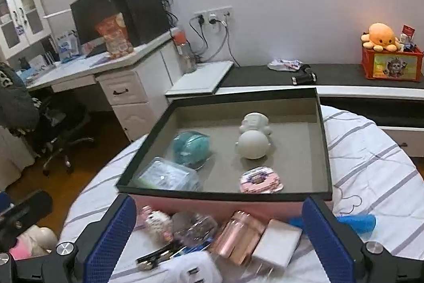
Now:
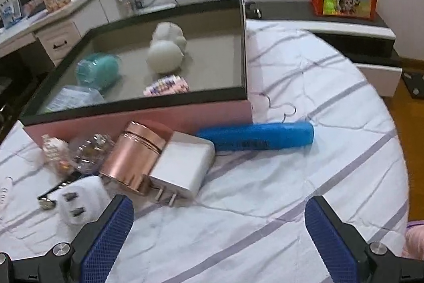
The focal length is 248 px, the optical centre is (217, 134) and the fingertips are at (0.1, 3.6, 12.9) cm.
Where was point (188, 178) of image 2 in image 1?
[283, 257]
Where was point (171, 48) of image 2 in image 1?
[261, 138]
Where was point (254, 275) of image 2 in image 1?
out of view
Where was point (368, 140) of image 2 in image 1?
[413, 225]
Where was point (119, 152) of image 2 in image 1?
[228, 235]
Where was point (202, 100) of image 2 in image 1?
[297, 199]
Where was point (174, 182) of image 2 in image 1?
[272, 260]
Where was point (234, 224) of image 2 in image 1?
out of view
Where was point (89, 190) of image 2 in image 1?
[205, 265]
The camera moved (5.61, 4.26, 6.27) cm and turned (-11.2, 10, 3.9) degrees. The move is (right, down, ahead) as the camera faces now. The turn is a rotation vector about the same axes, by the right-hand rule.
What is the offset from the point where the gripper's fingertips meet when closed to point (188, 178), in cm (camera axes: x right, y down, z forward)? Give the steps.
In image 1: (283, 257)
Lens distortion: too large to triangulate
Depth: about 19.3 cm
Right of the camera = (x - centre x) * depth / focal length = (188 - 217) * 19.3 / 248 = -2.3 cm
Down from the camera = (y - centre y) * depth / focal length = (178 - 134) * 19.3 / 248 = 3.4 cm
From the fingertips = (right, down, depth) - fingertips = (-2.3, 3.4, 19.3) - (0.1, 3.6, 12.9) = (-2.4, -0.2, 6.4) cm
Between the fingers? no
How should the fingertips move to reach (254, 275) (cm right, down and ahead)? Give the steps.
In image 1: out of view, so can't triangulate
Depth: about 14.8 cm
Right of the camera: about 2.5 cm
Down from the camera: about 9.7 cm
From the fingertips = (right, down, depth) - fingertips = (2.5, 9.7, 14.8) - (0.1, 3.6, 12.9) = (2.4, 6.1, 1.9) cm
Between the fingers? no
